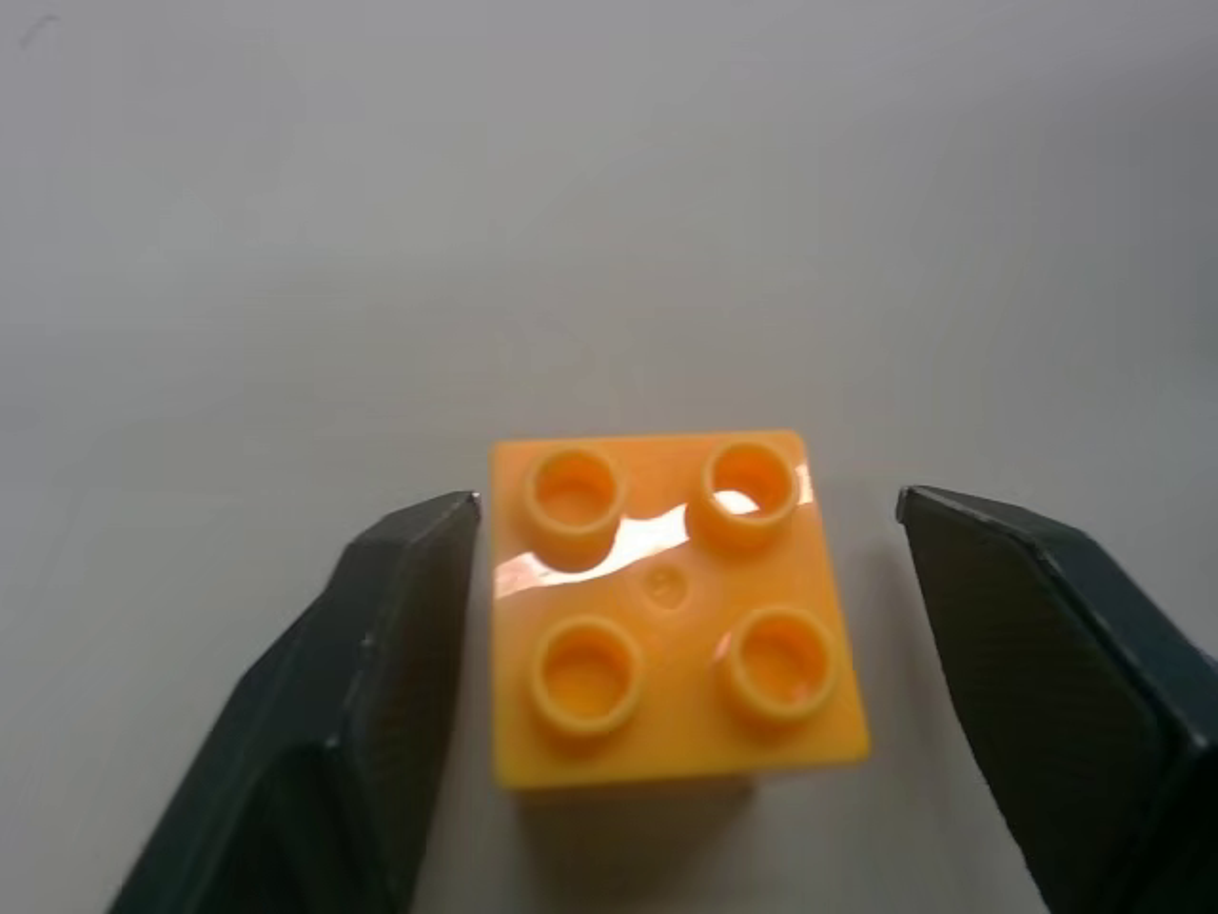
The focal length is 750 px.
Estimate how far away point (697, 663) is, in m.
0.075
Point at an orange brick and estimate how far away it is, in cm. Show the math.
Position in the image: (670, 642)
Edge pixels: (494, 616), (836, 600)
Size in the image = sqrt((836 - 494)**2 + (616 - 600)**2) = 342 px
Real size ~ 3.6 cm
Depth = focal length * real size / size in the image = 750 * 3.6 / 342 = 7.9 cm
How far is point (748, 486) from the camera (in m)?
0.087
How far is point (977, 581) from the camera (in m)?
0.081
